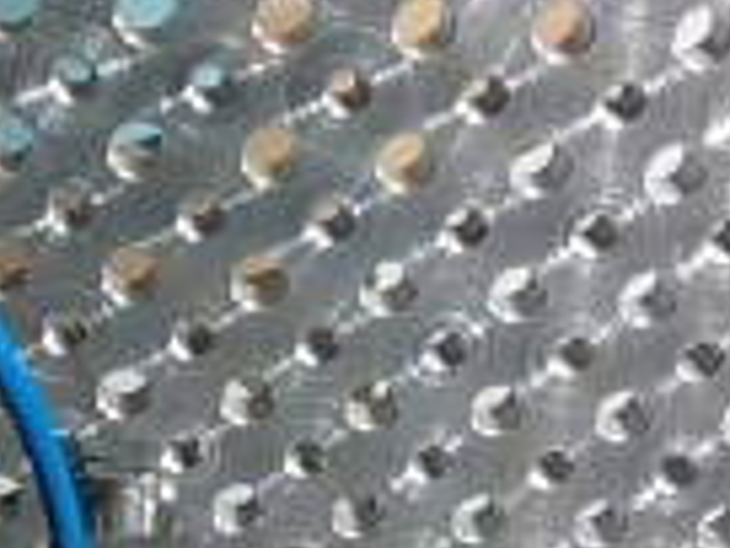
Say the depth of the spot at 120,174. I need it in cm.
24.4 centimetres or so.
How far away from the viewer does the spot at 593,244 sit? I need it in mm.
Somewhere near 262 millimetres.
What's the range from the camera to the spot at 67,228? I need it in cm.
It's about 24.7 centimetres away.
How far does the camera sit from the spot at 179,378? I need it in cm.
Estimated at 25.7 centimetres.
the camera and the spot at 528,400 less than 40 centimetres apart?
yes
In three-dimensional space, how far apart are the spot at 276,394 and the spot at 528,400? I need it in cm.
roughly 4.1 centimetres
